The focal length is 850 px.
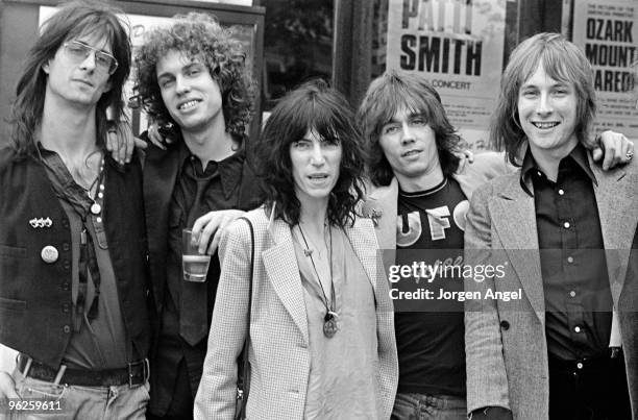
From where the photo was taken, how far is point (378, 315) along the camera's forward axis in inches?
115

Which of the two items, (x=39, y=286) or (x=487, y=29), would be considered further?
(x=487, y=29)

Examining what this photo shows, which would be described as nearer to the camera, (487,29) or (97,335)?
(97,335)

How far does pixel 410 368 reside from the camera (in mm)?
3049

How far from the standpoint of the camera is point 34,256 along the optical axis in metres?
2.93

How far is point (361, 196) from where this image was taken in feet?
9.93

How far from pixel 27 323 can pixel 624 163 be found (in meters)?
2.20

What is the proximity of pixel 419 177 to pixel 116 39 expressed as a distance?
1.25 meters

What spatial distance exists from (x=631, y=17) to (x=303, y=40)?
210 cm

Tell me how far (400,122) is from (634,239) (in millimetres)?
943

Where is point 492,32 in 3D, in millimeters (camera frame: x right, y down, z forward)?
(1023, -1044, 4992)

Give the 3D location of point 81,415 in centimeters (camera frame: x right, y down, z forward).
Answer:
(-82, 71, 293)

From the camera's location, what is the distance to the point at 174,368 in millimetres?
3137

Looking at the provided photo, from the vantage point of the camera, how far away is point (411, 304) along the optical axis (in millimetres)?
3104

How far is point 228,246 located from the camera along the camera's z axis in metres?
2.81

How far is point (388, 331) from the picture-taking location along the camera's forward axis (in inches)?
115

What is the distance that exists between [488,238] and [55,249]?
1.52m

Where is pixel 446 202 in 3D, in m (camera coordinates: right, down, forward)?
(0.48, -0.03, 3.21)

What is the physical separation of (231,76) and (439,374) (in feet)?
4.71

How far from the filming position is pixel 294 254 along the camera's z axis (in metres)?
2.81

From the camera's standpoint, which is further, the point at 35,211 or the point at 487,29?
the point at 487,29
